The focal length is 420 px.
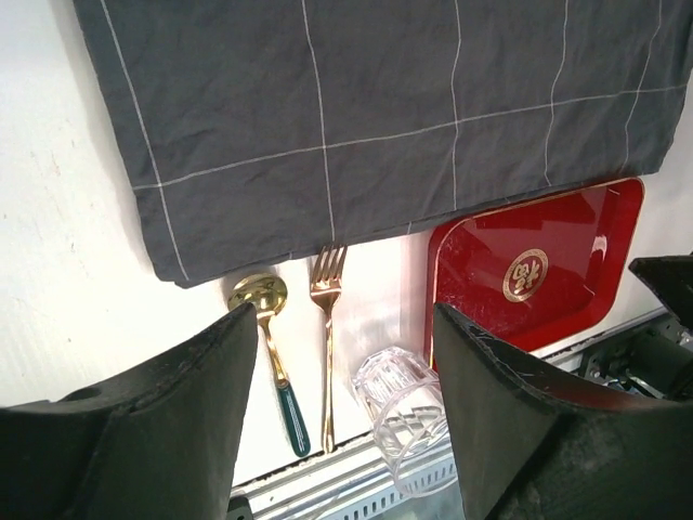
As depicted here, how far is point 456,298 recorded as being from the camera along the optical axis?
1.201 feet

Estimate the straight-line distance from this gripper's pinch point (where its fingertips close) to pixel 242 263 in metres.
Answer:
0.130

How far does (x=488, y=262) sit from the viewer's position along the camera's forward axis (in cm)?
36.6

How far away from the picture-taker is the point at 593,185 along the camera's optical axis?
0.370 m

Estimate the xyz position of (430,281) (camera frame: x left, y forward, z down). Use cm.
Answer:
(-6.4, 33.4, 1.6)

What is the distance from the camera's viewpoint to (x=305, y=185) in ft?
0.843

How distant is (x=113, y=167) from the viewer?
8.63 inches

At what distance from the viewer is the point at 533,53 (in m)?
0.291

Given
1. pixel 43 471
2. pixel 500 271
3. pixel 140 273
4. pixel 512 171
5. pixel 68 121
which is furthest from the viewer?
pixel 500 271

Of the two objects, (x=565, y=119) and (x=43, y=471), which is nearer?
(x=43, y=471)

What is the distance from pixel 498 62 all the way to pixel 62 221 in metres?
0.283

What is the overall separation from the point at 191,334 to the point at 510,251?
0.271m

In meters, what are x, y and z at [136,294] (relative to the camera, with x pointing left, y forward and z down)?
(0.128, 0.252, 0.020)

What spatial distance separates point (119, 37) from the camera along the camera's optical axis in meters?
0.190

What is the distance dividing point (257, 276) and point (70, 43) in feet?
0.495

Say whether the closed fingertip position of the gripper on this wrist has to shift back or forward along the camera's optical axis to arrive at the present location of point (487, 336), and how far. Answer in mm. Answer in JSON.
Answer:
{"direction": "back", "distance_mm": 38}

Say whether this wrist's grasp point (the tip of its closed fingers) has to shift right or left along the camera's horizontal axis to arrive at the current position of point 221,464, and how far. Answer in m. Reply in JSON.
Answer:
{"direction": "left", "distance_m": 0.031}

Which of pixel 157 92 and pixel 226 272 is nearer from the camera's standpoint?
pixel 157 92

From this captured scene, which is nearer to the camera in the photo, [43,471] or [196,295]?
[43,471]

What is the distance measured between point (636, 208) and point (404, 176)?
0.261 meters

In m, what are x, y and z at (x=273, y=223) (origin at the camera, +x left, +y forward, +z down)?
(0.047, 0.258, -0.023)

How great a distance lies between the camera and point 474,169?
30.7 centimetres

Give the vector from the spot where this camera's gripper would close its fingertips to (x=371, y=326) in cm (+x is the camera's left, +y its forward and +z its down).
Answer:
(-2.0, 19.3, 3.5)

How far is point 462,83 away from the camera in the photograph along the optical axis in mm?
276

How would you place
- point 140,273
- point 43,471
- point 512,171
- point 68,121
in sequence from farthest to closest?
point 512,171 → point 140,273 → point 68,121 → point 43,471

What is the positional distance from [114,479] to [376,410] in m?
0.286

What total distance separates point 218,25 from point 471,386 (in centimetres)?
20.3
